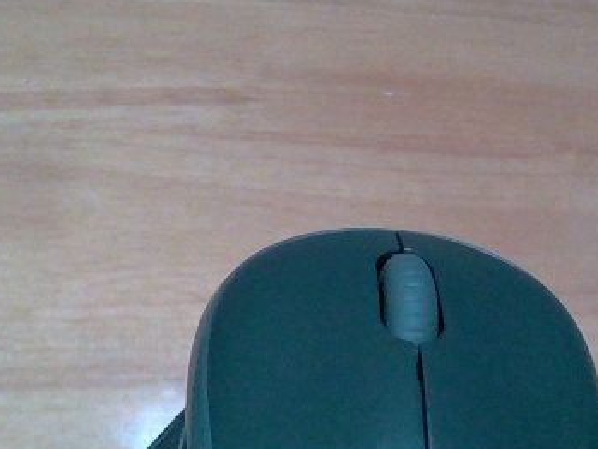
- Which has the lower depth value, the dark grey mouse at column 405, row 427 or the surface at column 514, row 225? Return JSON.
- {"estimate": "dark grey mouse at column 405, row 427"}
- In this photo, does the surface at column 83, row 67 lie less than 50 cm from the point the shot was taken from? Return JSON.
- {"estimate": true}
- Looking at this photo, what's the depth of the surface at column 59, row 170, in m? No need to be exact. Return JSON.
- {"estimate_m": 0.24}
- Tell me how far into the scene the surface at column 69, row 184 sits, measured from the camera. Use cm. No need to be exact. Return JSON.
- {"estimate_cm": 23}
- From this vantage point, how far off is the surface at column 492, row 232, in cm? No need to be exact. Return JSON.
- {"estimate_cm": 24}
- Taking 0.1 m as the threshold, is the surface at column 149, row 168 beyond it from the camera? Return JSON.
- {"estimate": true}
